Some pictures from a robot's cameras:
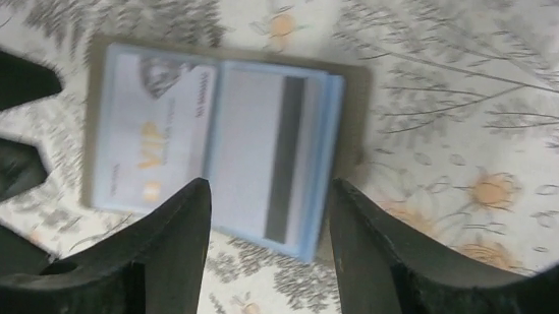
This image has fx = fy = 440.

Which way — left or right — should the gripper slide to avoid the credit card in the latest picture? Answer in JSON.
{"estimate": "right"}

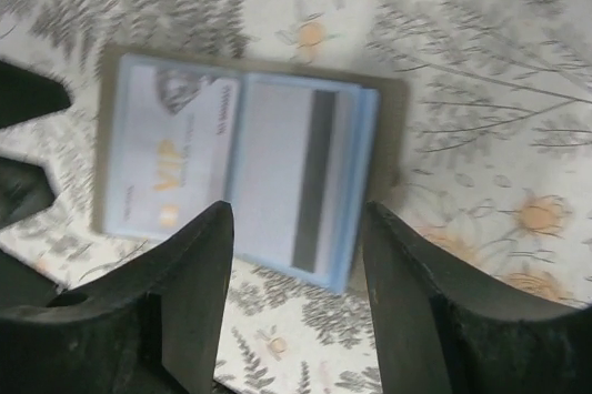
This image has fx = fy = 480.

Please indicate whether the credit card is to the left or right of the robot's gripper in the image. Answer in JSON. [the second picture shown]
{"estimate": "left"}

